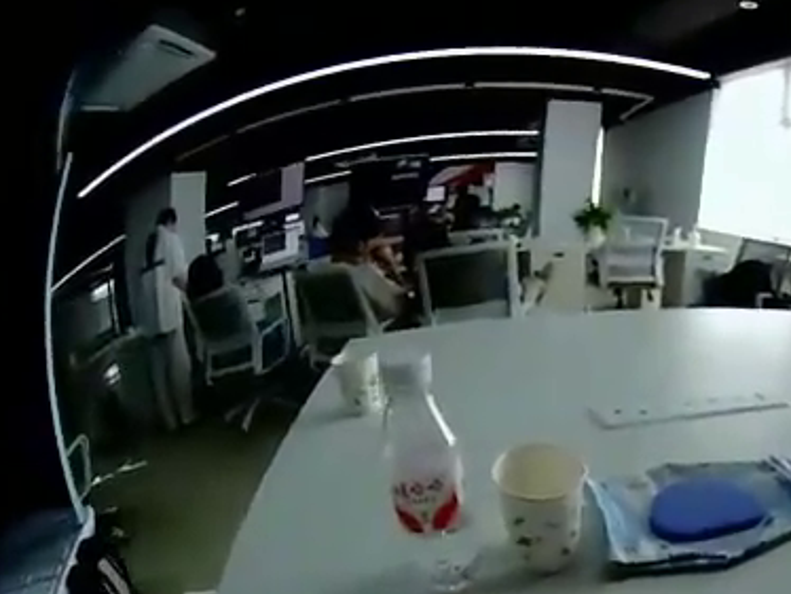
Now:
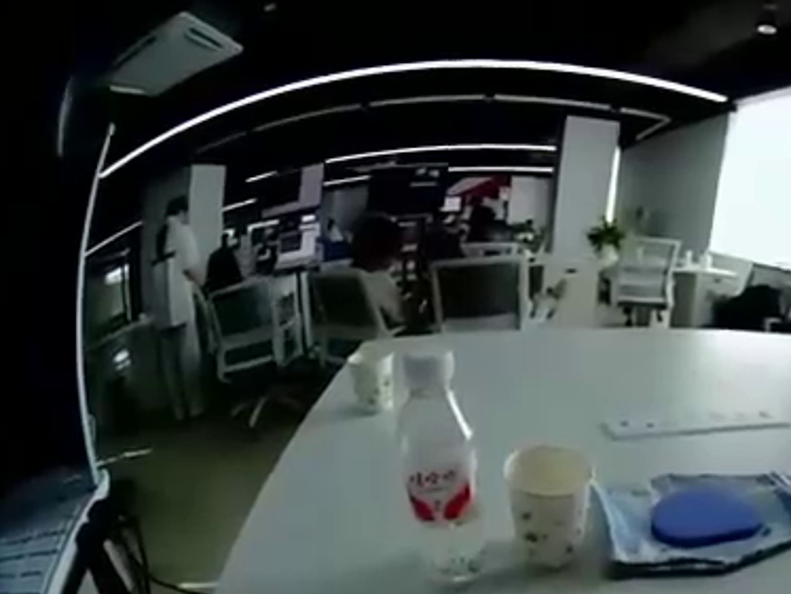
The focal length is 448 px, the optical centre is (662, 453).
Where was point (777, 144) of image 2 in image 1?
[762, 119]
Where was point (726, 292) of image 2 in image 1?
[716, 269]
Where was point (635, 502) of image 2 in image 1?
[632, 496]
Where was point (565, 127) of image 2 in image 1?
[547, 111]
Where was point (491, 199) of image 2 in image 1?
[476, 187]
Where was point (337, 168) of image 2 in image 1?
[317, 165]
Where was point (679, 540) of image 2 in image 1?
[679, 535]
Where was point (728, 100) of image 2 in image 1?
[711, 77]
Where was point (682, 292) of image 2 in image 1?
[671, 270]
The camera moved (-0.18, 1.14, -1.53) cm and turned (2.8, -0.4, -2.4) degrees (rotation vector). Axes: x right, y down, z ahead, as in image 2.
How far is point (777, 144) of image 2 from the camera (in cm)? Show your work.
Same point in image 1: (762, 119)
Lens distortion: too large to triangulate
Depth by eye ≈ 325.0 cm
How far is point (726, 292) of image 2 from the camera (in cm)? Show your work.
Same point in image 1: (716, 269)
Lens distortion: too large to triangulate
Depth by eye ≈ 326.7 cm
